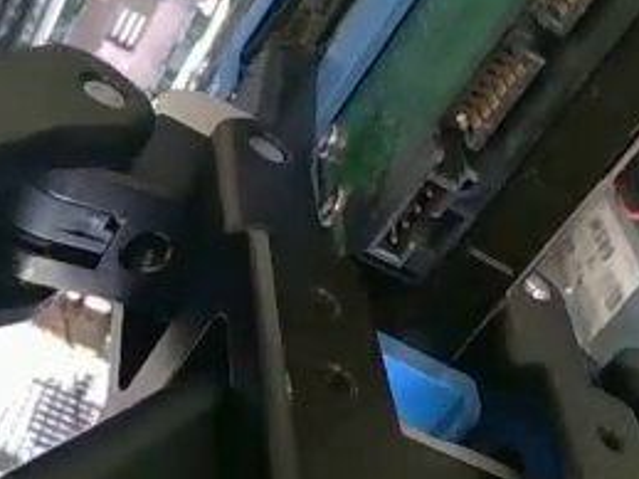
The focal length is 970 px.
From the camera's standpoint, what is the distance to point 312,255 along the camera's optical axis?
95mm

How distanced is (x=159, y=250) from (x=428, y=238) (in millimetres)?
30

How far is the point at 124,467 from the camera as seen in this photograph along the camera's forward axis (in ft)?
0.239

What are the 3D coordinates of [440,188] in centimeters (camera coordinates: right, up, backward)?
(1.4, 0.6, -11.0)

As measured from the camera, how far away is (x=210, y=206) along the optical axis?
0.100m

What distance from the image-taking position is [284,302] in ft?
0.282

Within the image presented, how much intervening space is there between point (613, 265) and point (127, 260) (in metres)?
0.372

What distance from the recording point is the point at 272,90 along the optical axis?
0.434ft

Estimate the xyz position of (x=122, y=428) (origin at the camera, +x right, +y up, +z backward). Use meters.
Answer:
(-0.015, -0.015, -0.077)

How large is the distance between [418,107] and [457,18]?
0.038 ft

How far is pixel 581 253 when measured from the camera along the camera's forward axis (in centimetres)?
47.3

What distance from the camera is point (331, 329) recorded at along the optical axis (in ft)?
0.283

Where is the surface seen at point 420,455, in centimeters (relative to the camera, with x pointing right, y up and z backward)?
(0.9, -2.0, -9.0)

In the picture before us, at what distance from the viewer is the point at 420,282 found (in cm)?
11.4

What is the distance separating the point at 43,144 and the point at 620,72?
0.058 m

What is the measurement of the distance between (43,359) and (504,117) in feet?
1.795

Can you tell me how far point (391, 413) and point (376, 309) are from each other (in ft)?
0.118

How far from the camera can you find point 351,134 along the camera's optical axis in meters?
0.127
